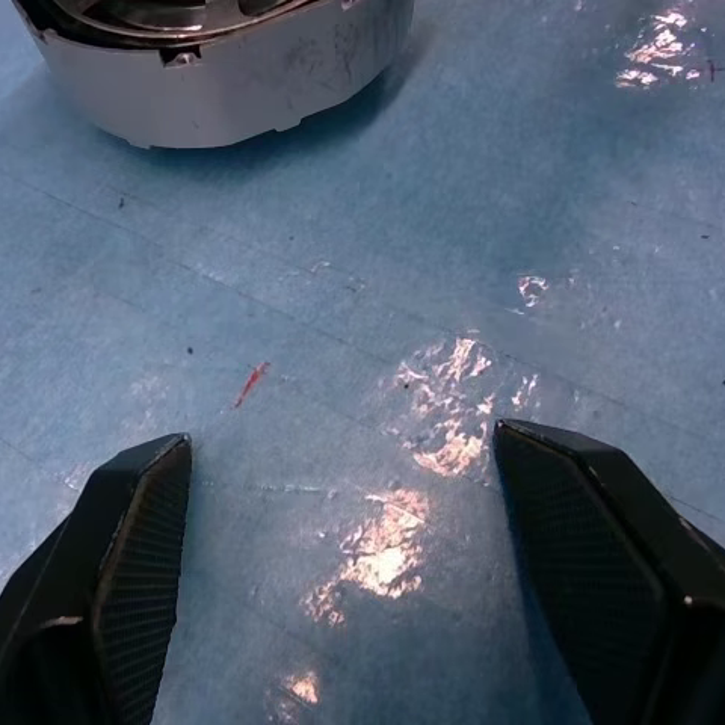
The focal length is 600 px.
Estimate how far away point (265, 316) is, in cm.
12.1
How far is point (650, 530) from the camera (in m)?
0.068
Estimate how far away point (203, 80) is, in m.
0.117
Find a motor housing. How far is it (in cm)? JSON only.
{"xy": [212, 74], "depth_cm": 11.6}
